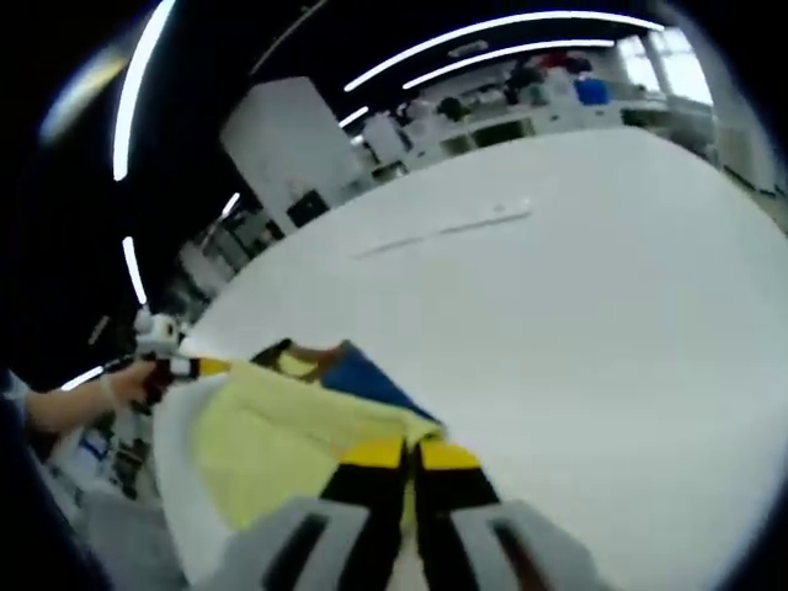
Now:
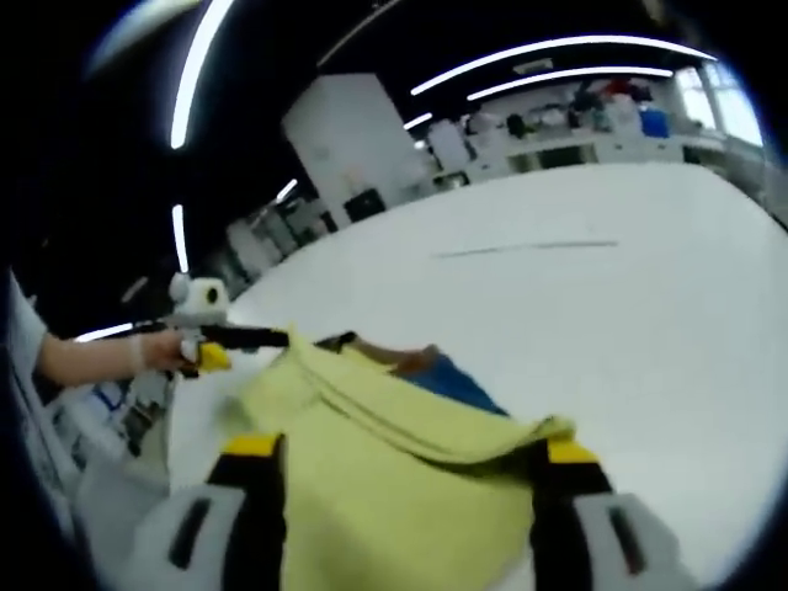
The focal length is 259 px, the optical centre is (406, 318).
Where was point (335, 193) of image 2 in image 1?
[277, 201]
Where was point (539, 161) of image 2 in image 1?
[475, 141]
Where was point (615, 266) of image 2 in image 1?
[521, 237]
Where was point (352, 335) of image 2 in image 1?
[288, 342]
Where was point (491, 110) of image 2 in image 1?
[428, 96]
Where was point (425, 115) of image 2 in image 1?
[360, 109]
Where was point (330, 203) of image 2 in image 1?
[274, 212]
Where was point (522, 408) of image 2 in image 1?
[419, 384]
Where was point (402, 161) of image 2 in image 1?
[338, 160]
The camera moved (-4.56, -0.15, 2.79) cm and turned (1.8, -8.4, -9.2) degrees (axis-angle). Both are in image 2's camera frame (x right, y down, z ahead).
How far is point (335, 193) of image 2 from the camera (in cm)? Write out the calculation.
In image 1: (277, 201)
Lens distortion: too large to triangulate
Depth by eye ≈ 278.6 cm
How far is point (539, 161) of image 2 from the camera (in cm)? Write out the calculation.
In image 1: (475, 141)
Lens distortion: too large to triangulate
Depth by eye ≈ 223.3 cm
